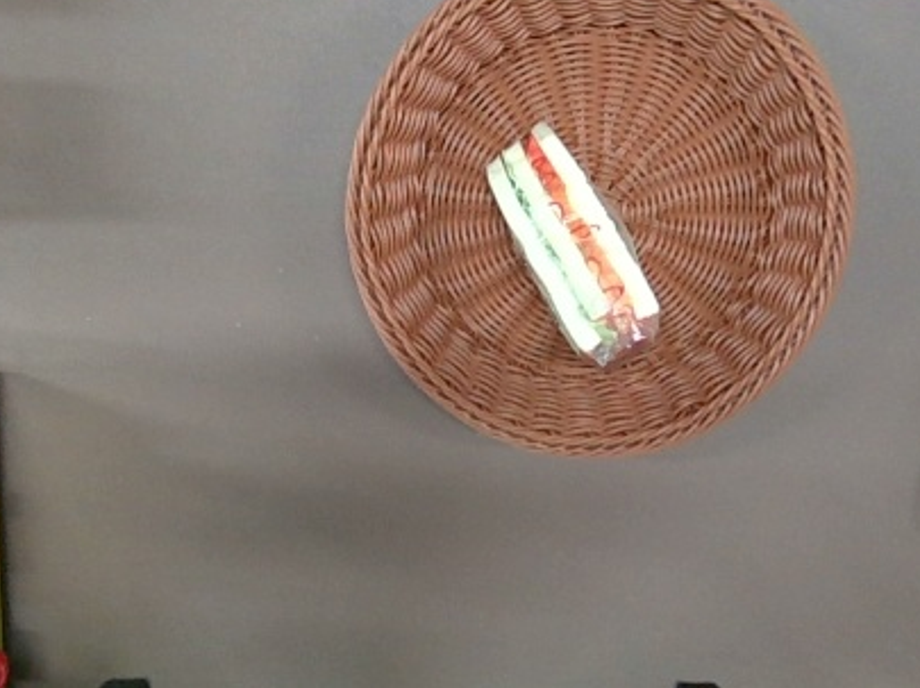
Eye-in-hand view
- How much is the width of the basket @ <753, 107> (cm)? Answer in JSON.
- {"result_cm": 29.5}
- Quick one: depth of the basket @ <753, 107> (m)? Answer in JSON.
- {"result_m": 0.528}
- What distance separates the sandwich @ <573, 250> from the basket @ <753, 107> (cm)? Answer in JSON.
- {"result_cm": 15.4}
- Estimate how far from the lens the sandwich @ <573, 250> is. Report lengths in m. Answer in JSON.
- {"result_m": 0.482}
